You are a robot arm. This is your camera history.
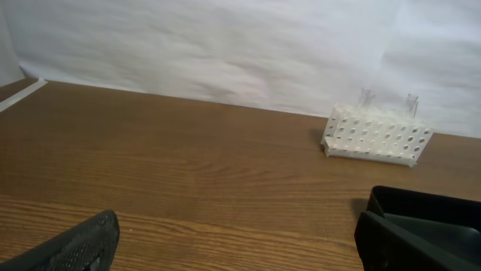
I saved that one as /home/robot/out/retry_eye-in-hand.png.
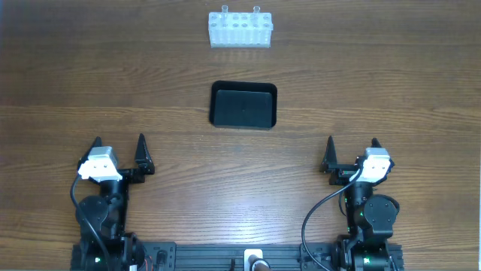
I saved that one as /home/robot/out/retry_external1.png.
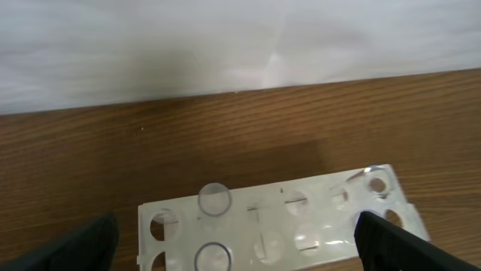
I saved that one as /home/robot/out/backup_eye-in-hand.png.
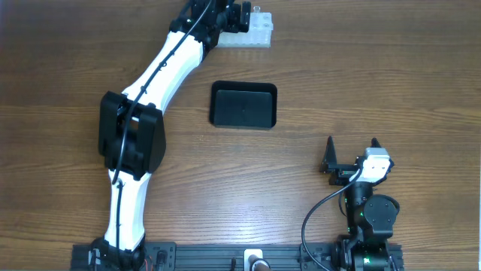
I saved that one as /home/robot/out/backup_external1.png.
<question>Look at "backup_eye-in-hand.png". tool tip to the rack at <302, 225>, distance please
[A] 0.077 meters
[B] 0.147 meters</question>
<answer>[A] 0.077 meters</answer>
